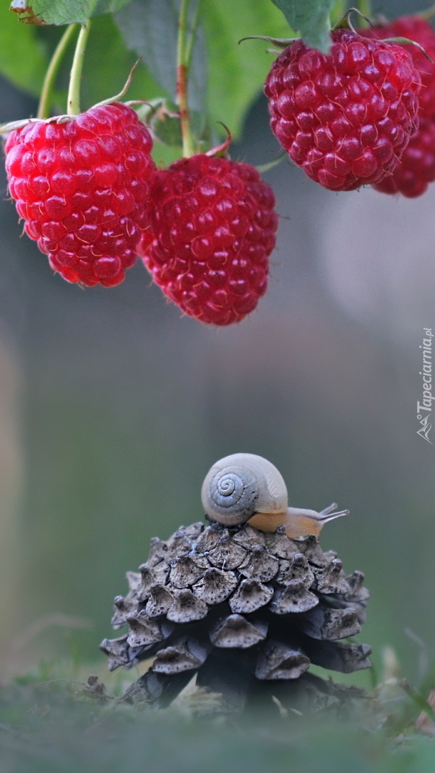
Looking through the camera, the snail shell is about 6.5 inches away.
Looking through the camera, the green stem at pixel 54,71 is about 6.9 inches away.
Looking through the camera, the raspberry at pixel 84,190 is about 6.5 inches away.
